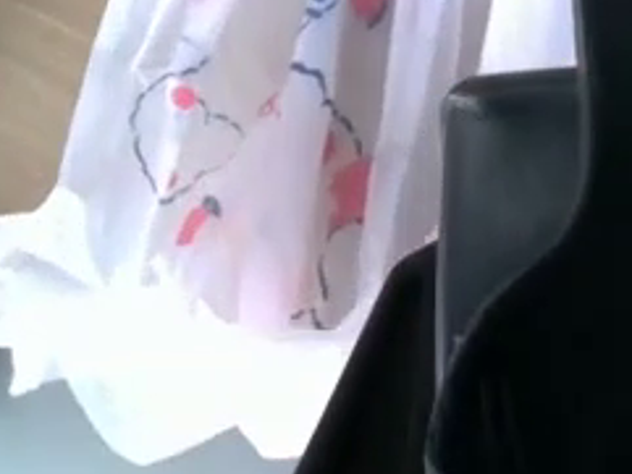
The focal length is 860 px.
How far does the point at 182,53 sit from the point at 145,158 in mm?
50

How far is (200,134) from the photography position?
42.3 cm

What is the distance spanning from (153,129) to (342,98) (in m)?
0.088

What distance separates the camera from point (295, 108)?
1.302 feet

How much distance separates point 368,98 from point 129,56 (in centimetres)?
10.6

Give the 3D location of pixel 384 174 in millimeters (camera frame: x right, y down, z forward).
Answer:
(30, -27, 374)

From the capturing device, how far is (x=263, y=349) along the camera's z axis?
29.4 cm

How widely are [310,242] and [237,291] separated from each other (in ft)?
0.129

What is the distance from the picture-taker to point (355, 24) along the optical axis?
15.35 inches

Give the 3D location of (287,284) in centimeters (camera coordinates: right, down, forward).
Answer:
(-1.1, 2.1, 39.7)

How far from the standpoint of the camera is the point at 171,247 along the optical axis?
40.2 cm

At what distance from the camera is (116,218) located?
41.3cm

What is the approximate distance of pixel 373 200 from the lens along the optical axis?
1.229ft

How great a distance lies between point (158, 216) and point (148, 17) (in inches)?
3.38

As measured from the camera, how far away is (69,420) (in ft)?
5.652

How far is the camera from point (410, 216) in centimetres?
36.7

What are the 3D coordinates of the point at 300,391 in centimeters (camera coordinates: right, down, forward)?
(-0.4, 5.2, 29.4)

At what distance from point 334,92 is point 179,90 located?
7.4cm
